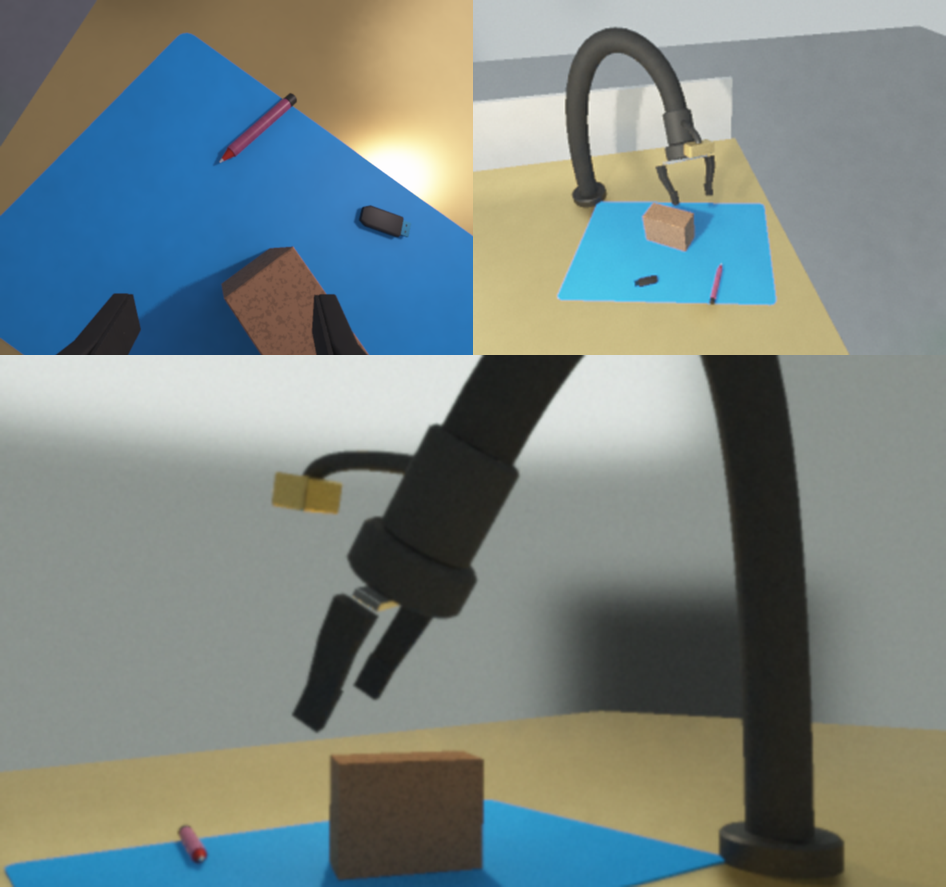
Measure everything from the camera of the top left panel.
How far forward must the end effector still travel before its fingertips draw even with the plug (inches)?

5.6

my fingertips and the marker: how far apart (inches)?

7.0

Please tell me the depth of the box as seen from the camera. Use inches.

6.5

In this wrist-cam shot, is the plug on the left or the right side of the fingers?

right

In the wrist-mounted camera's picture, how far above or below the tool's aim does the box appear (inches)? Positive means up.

-1.2

